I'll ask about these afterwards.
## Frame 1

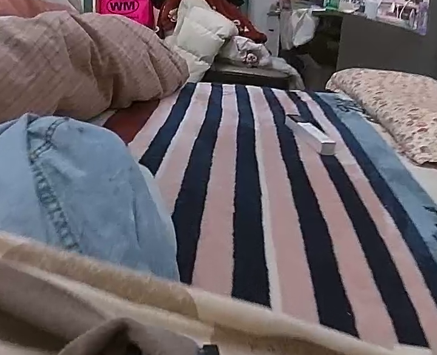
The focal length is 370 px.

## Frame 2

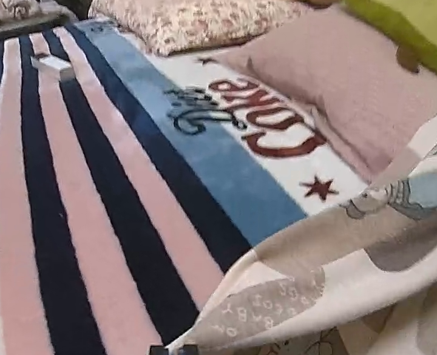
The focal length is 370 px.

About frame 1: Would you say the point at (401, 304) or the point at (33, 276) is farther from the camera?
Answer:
the point at (401, 304)
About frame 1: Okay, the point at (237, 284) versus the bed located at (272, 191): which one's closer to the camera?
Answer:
the point at (237, 284)
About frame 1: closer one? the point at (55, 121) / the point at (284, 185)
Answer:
the point at (55, 121)
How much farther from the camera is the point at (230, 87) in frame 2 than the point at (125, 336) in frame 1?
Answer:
444 mm
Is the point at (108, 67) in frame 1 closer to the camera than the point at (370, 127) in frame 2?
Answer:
no
